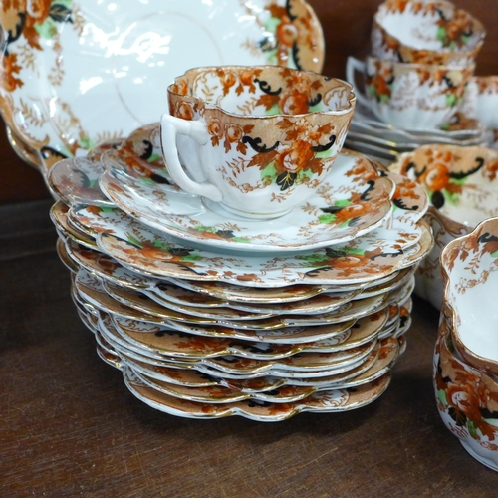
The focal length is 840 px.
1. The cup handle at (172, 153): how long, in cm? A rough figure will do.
4 cm
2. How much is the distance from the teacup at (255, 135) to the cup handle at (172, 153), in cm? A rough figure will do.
4 cm
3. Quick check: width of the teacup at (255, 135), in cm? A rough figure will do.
9 cm
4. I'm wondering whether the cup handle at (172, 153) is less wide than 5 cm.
Yes
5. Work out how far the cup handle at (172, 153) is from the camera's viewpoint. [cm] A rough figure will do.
38 cm
